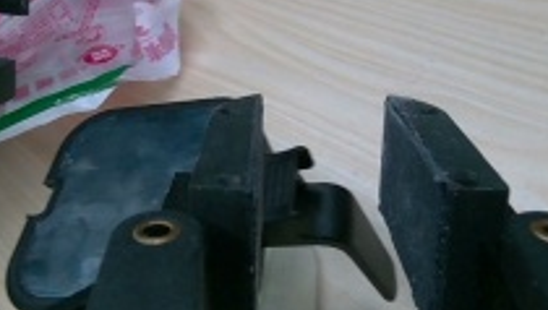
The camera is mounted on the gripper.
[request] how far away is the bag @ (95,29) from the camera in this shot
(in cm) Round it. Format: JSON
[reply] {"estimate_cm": 33}
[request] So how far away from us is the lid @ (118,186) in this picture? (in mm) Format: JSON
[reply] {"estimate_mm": 182}
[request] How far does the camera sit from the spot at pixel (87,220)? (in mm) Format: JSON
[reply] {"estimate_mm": 177}
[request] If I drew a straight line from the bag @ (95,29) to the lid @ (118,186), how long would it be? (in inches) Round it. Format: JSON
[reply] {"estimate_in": 7}
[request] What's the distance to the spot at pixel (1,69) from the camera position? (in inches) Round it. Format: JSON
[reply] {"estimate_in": 9}
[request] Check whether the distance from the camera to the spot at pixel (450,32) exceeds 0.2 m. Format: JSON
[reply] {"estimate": true}
